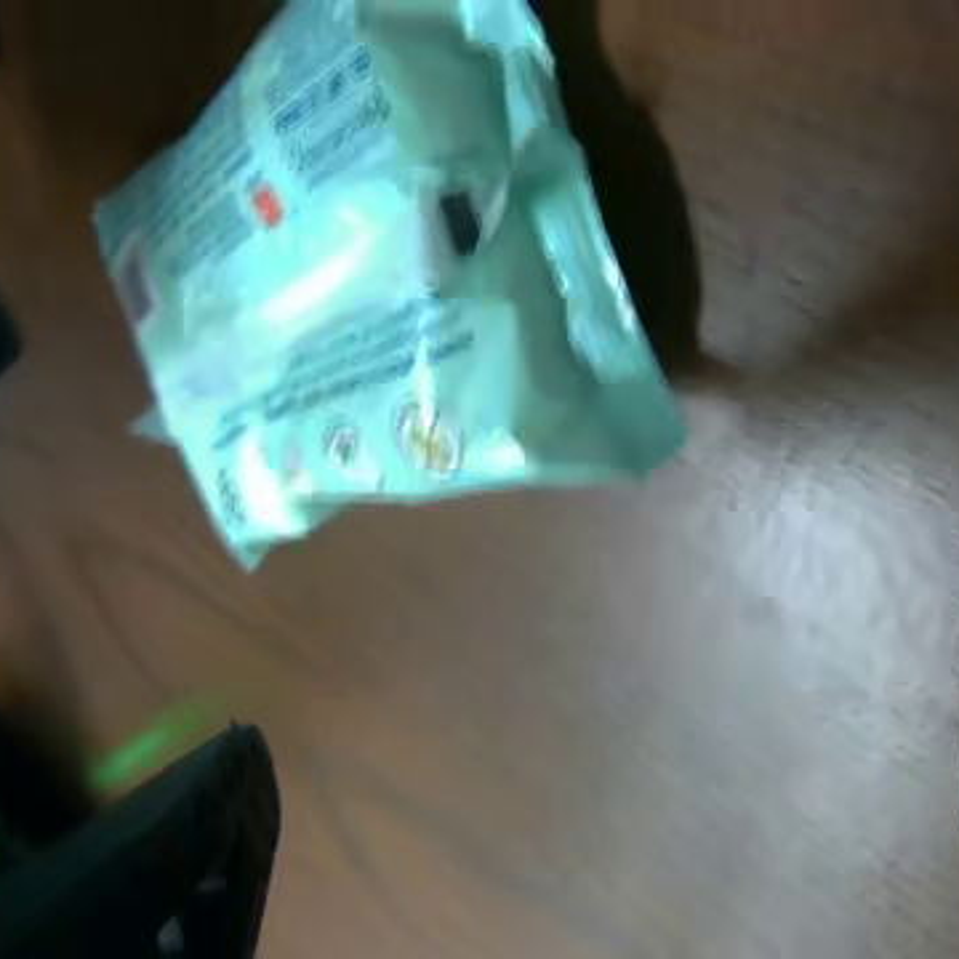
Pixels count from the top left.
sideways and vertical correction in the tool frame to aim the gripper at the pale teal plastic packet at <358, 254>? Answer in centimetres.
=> Aligning the claw with the pale teal plastic packet at <358, 254> in the tool frame takes 3.4 centimetres to the left and 5.0 centimetres up.
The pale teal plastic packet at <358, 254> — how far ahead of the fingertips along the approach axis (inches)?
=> 1.9 inches forward.
